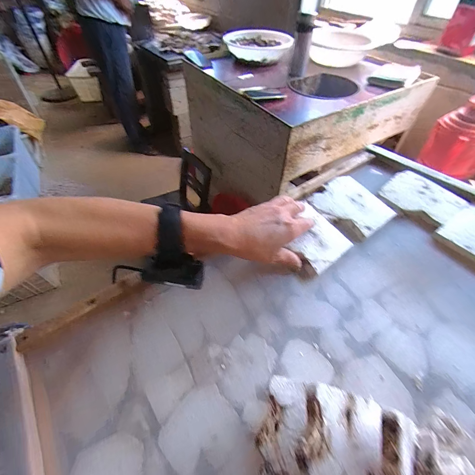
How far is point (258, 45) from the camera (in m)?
1.175
